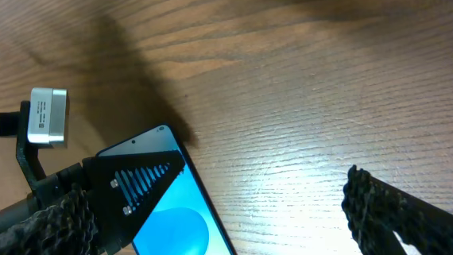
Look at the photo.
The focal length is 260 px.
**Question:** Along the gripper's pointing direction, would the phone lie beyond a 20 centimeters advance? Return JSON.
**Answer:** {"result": false}

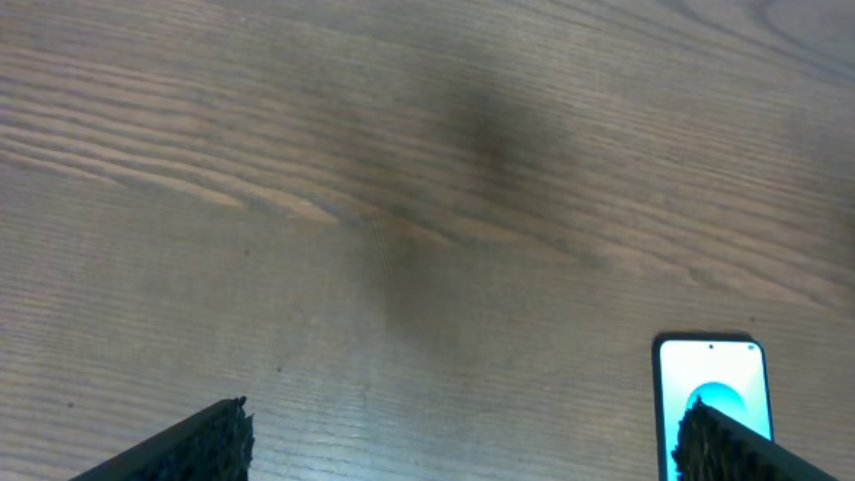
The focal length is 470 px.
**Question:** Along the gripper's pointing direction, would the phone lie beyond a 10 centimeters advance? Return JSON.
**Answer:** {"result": true}

